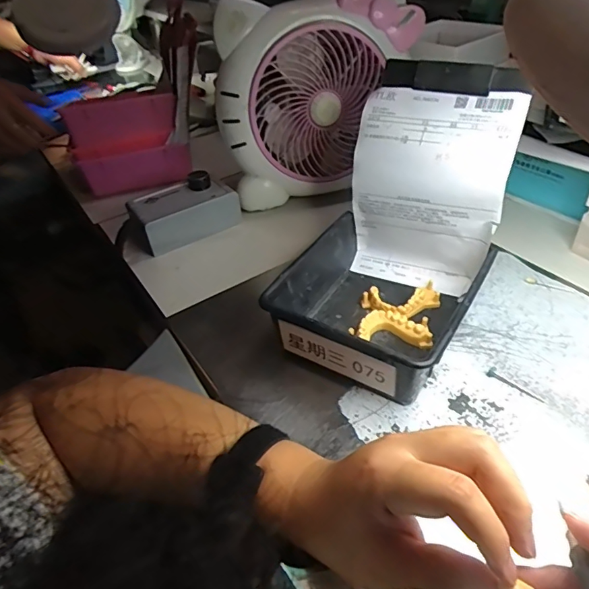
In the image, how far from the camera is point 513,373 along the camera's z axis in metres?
0.412

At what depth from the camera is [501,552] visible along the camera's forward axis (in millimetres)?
210

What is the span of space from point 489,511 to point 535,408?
0.202 metres

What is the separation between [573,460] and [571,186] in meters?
0.398

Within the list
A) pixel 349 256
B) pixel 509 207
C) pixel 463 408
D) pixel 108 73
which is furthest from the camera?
pixel 108 73

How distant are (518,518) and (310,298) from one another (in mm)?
297

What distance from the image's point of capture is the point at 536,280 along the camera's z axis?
1.665 feet

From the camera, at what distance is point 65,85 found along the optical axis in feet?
3.672

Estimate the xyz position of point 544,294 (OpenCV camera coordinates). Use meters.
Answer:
(0.263, 0.000, 0.489)

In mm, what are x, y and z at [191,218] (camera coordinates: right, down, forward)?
(-133, -99, 601)

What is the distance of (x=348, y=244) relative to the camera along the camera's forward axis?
1.720 feet

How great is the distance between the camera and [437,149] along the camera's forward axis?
1.423ft

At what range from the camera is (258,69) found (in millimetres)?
557

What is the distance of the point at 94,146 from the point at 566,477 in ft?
2.157

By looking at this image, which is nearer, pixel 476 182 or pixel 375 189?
pixel 476 182

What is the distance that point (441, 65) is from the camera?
432 mm

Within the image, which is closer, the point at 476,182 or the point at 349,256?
the point at 476,182

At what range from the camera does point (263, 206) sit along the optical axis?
2.150 feet

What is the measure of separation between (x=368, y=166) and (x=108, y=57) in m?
1.293

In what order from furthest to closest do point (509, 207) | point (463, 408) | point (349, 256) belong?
point (509, 207) → point (349, 256) → point (463, 408)

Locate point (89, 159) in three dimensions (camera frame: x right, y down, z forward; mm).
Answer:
(-293, -193, 665)

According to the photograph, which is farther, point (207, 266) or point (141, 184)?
point (141, 184)

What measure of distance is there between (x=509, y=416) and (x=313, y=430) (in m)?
0.160
